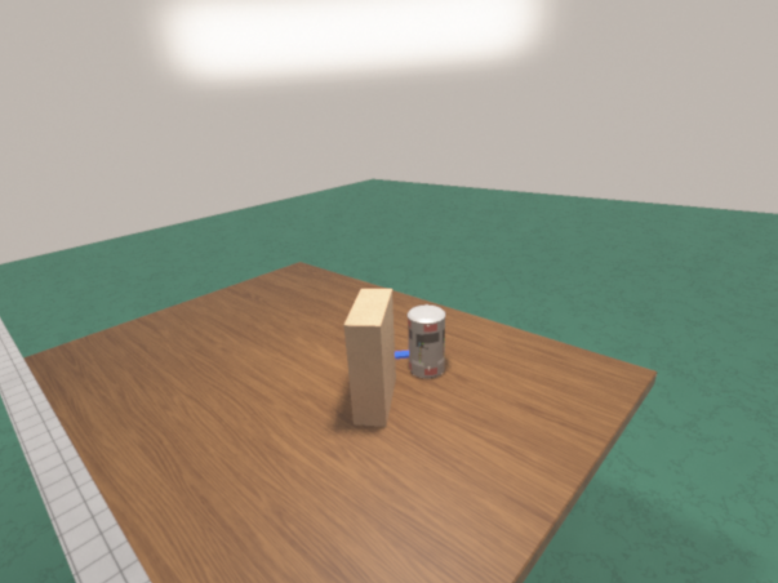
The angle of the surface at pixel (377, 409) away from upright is 0 degrees.
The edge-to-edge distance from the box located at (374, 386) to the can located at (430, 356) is 3 centimeters.
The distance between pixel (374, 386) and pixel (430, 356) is 16 centimeters.
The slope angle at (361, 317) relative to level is 0 degrees.
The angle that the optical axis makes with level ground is 23 degrees.
